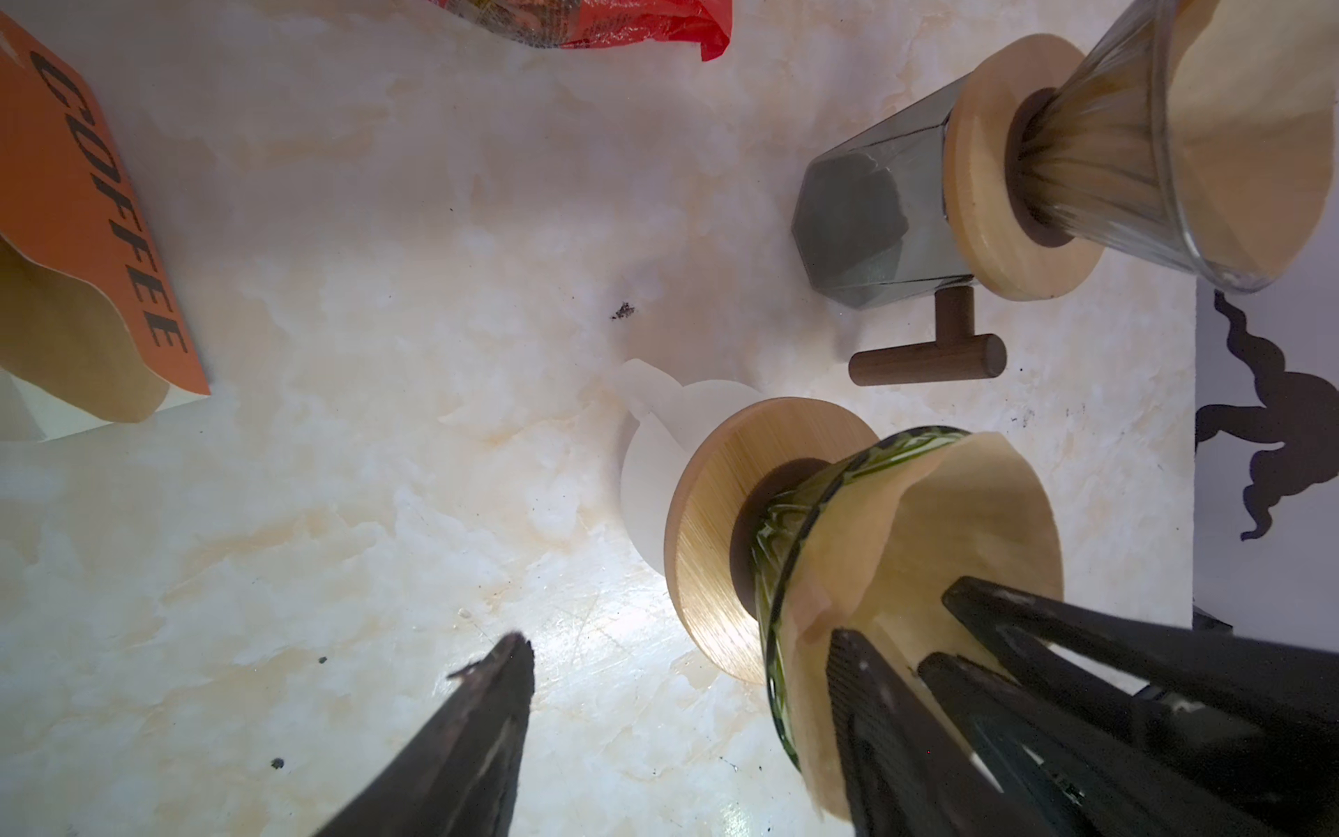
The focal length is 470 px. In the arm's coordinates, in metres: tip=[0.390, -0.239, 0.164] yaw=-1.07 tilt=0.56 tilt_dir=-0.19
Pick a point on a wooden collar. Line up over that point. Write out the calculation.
Wooden collar: at (713, 522)
Spot straight below the gripper: (561, 494)
Gap right in the picture ≈ 0.036 m
Gap up in the picture ≈ 0.009 m (measured parallel to the ground, though from here the point appears below the landing spot)
Picture right, in the arm's axes = (cos(yaw), sin(yaw)) = (cos(-1.07), sin(-1.07)) = (0.480, -0.877)
Picture up, in the arm's axes = (-sin(yaw), cos(yaw)) = (0.877, 0.480)
Move = gap right × picture right + gap up × picture up = 0.036 × (0.480, -0.877) + 0.009 × (0.877, 0.480) = (0.025, -0.027) m
Target = tip + move = (0.390, -0.239) + (0.025, -0.027) = (0.415, -0.266) m
Distance to move = √(0.025² + (-0.027)²) = 0.037 m
Already lined up (within 0.02 m)? 0.037 ≥ 0.02, so no
